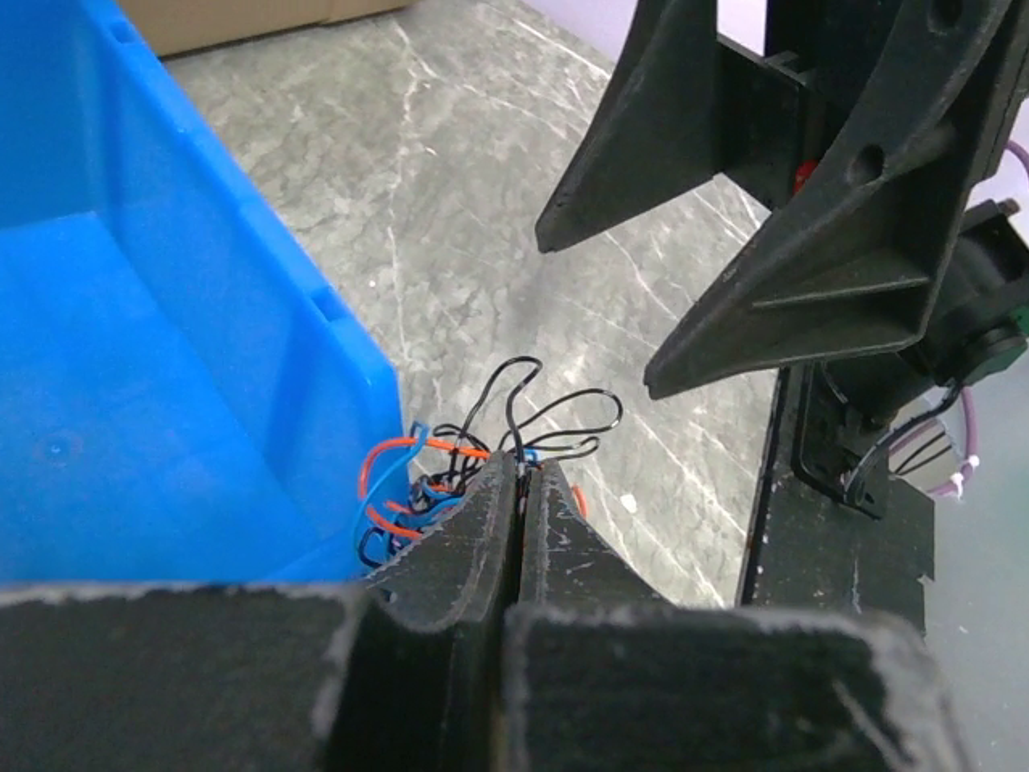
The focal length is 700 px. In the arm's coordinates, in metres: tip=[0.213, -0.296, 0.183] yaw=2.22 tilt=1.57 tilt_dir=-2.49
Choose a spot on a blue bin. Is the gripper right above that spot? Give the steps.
Blue bin: at (140, 397)
Going straight down, the gripper lands at: (376, 681)
Gap right in the image ≈ -0.118 m
Gap up in the image ≈ 0.097 m
Image right, in the arm's axes = (cos(yaw), sin(yaw)) = (cos(2.22), sin(2.22)) = (-0.605, 0.797)
Image up, in the arm's axes = (-sin(yaw), cos(yaw)) = (-0.797, -0.605)
Move = gap right * image right + gap up * image up = -0.118 * (-0.605, 0.797) + 0.097 * (-0.797, -0.605) = (-0.006, -0.153) m
Target = tip + move = (0.213, -0.296) + (-0.006, -0.153) = (0.207, -0.449) m
Distance to move = sqrt((-0.006)^2 + (-0.153)^2) = 0.153 m
Lined up (within 0.02 m)? 0.153 >= 0.02, so no
